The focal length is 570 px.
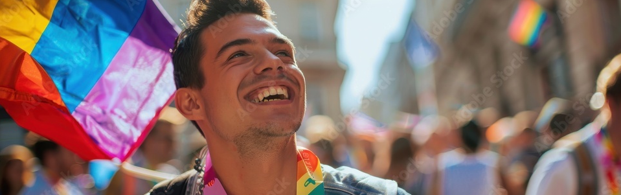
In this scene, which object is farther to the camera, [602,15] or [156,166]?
[602,15]

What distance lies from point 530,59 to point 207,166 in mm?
14168

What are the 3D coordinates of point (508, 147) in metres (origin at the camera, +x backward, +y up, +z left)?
(-6.50, -0.57, -2.25)

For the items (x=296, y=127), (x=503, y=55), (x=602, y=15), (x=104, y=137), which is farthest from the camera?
(x=503, y=55)

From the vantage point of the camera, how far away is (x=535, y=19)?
1404 centimetres

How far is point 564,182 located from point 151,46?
2.35m

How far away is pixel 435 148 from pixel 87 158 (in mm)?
3539

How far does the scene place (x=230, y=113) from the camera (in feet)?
8.69

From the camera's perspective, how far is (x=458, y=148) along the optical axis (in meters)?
5.14

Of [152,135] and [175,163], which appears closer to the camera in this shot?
[152,135]

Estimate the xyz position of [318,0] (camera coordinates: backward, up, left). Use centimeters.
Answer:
(-3220, 548, -44)

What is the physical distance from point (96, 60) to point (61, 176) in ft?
6.61

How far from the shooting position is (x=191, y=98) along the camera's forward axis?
114 inches

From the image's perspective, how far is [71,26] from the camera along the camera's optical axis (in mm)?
3089

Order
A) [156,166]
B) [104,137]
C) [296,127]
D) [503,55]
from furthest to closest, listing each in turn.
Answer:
1. [503,55]
2. [156,166]
3. [104,137]
4. [296,127]

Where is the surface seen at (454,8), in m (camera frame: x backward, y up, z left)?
(-22.24, 3.48, -5.63)

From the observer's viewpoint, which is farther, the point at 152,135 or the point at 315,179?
the point at 152,135

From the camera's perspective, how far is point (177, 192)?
105 inches

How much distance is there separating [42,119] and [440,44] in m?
28.1

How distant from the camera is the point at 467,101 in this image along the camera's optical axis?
78.5 feet

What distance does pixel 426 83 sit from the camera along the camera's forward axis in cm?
2705

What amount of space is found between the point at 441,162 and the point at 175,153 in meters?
2.70

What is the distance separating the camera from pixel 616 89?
116 inches
